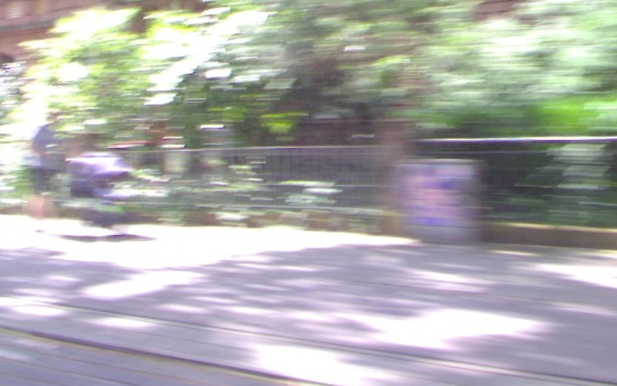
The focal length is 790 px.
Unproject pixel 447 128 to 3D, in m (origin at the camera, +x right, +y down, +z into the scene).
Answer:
(1.84, -0.82, 10.40)

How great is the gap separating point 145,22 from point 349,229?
10712 mm

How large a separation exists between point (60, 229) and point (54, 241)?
1218 mm

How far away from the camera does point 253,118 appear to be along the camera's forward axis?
527 inches

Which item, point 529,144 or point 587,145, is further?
point 529,144

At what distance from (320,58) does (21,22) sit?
14.9 metres

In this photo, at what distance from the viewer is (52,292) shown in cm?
751

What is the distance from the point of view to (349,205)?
39.3 ft

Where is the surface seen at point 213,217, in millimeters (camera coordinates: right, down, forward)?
(-1457, 365, 12136)

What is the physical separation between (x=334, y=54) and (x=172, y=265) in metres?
4.11

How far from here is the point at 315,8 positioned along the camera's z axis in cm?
1113

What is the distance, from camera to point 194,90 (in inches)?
543

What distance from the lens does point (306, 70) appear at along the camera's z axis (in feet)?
43.6

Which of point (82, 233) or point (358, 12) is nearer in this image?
point (358, 12)

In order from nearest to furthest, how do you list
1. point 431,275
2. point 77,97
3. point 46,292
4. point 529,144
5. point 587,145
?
point 46,292
point 431,275
point 587,145
point 529,144
point 77,97

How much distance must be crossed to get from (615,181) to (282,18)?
5865 millimetres

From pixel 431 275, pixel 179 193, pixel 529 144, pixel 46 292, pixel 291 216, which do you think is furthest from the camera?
pixel 179 193

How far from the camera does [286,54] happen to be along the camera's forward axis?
11762mm

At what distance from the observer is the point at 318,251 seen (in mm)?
9643

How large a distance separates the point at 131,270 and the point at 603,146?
18.8 ft

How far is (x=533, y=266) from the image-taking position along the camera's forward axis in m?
8.29

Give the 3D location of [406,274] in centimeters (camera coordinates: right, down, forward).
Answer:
(99, 80, 807)

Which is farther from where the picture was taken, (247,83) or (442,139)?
(247,83)
